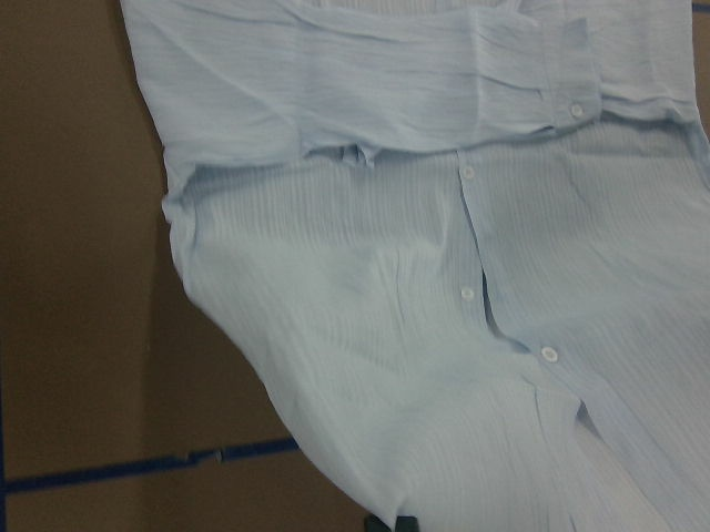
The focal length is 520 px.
Camera-to-point at (x=123, y=334) range? (in meters) Roughly is fine. Number only.

0.37

How much distance separates the camera from the point at (x=121, y=490)? (in meters) Roughly is fine. Number only.

0.36

Find the distance between the point at (x=102, y=339) and the camera. (in meters) Roughly is fine. Number only.

0.37

Could you estimate how far the point at (x=44, y=258) is from the camera? (in meters) Roughly is fine. Number only.

0.36

